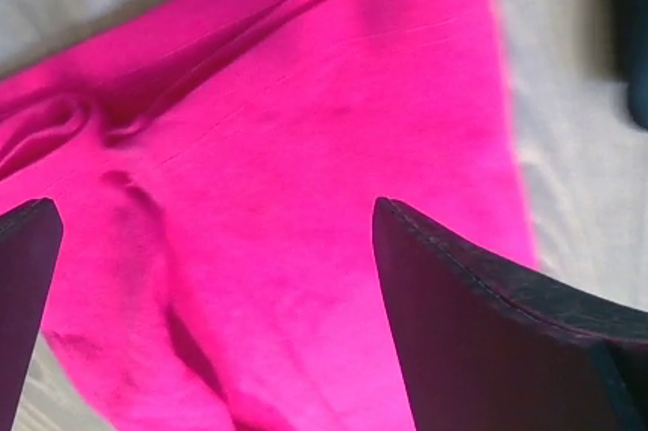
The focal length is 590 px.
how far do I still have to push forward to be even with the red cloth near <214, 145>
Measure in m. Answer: About 0.040 m.
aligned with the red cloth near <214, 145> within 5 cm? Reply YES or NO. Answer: YES.
